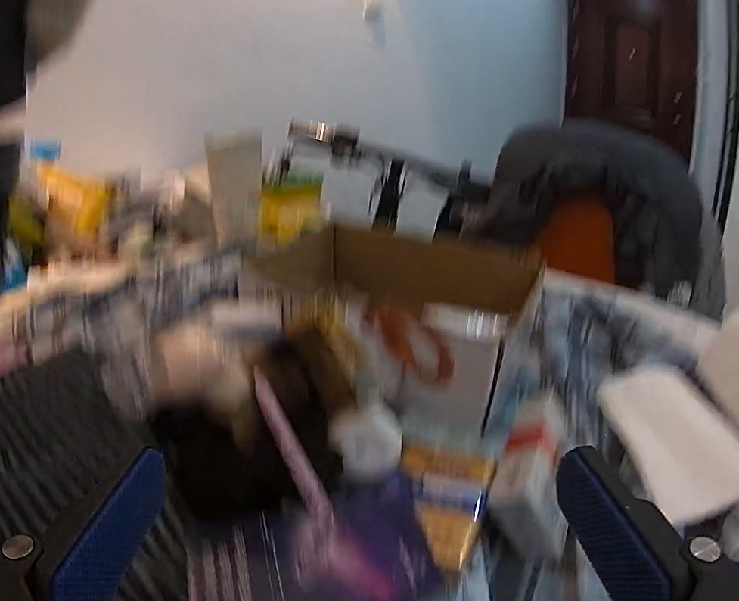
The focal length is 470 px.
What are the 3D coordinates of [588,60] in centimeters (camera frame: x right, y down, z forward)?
(191.5, -209.7, 335.4)

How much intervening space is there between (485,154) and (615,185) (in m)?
1.852

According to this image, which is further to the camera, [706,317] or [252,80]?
[252,80]

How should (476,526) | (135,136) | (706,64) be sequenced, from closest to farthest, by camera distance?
1. (476,526)
2. (135,136)
3. (706,64)

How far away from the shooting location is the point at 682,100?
2.984m

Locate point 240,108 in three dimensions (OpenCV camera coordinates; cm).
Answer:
(-32.6, -49.0, 108.3)

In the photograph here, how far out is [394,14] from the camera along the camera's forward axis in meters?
1.460

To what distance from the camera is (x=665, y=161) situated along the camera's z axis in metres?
0.679

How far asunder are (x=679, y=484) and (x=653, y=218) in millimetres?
563

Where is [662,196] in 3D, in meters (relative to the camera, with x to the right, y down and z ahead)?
(0.491, -0.176, 0.653)

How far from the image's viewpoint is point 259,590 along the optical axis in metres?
0.146

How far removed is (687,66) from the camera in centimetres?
283.7

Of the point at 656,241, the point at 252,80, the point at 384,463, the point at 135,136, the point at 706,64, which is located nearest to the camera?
the point at 384,463

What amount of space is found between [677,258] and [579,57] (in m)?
3.678

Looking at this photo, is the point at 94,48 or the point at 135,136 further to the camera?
the point at 135,136

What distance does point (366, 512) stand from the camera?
172 millimetres

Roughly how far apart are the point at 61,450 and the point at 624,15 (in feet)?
14.544

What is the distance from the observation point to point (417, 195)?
192.7cm

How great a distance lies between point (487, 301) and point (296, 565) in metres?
0.283

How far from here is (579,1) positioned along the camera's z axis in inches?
124.27

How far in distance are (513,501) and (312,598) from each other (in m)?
0.109

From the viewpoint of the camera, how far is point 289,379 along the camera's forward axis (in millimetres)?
239

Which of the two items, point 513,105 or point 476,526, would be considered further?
point 513,105
